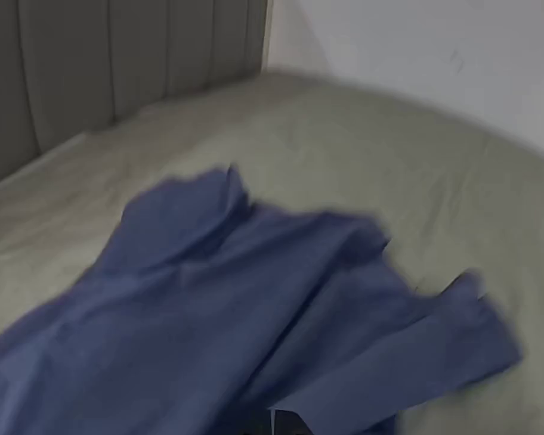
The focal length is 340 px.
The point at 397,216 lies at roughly 371 mm from the camera.
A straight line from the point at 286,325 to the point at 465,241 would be 262 mm long.
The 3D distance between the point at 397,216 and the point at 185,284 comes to 253 mm.
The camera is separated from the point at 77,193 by 343 mm.
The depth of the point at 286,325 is 208 mm.
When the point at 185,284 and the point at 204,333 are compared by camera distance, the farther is the point at 185,284.
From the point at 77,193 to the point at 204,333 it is 250 mm.
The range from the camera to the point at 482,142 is 706 mm.
